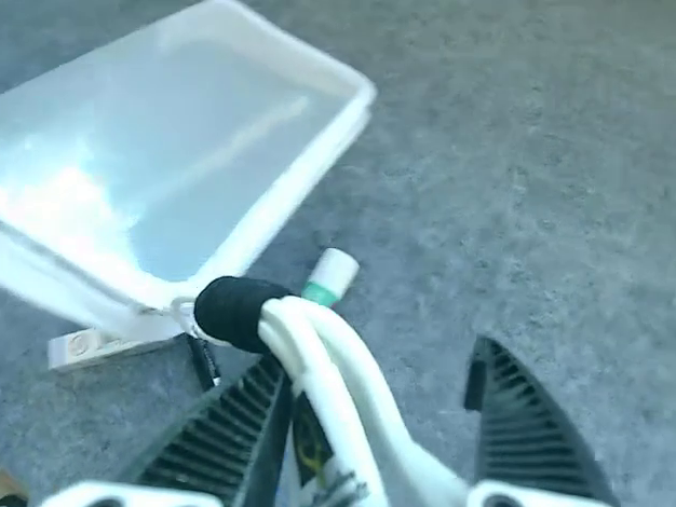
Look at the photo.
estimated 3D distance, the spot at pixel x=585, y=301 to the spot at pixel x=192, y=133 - 247 millimeters
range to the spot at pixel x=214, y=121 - 308 millimeters
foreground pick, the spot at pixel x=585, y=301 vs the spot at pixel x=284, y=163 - the spot at pixel x=585, y=301
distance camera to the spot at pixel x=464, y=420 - 235 millimeters
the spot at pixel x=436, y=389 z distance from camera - 242 millimeters
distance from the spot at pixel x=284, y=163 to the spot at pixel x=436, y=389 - 157 millimeters
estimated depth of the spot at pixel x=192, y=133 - 305 millimeters
